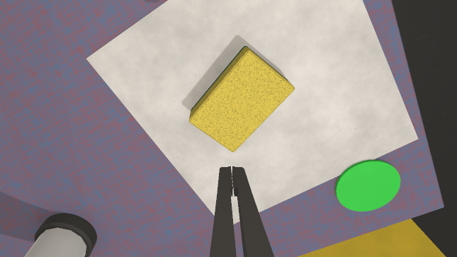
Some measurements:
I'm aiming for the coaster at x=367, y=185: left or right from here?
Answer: Right.
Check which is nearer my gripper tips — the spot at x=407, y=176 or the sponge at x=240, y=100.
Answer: The sponge at x=240, y=100.
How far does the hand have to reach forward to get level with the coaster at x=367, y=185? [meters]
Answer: 0.178 m.
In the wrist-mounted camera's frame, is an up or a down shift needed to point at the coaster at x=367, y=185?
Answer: Down.
